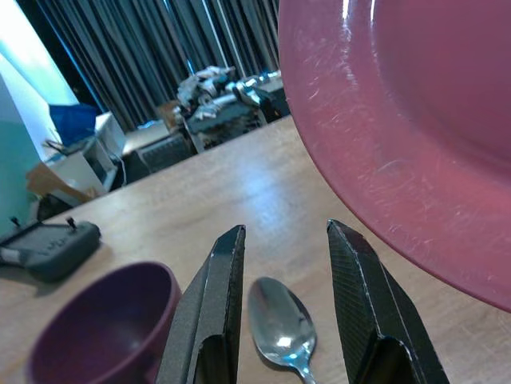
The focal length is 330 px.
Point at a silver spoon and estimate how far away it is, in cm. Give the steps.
Position in the image: (279, 328)
Opposite edges: (250, 330), (315, 330)
Apparent size = 315 - 250 = 65 px
Actual size ~ 4.4 cm
Depth = focal length * actual size / apparent size = 330 * 4.4 / 65 = 22.3 cm
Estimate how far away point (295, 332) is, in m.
0.206
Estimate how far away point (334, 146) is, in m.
0.125
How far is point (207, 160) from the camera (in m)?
0.574
